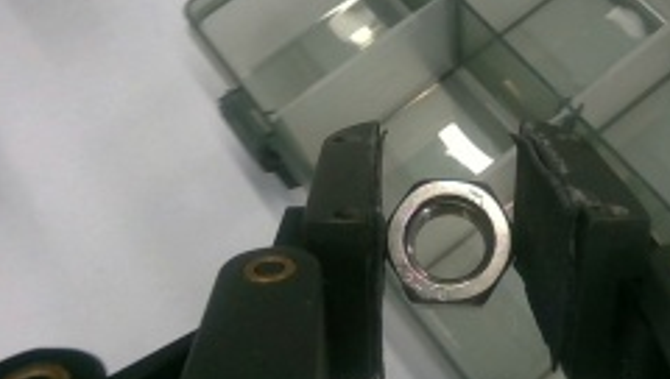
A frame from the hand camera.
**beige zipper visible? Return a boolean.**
false

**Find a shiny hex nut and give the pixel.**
(450, 241)

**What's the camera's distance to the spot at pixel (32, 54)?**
0.247 m

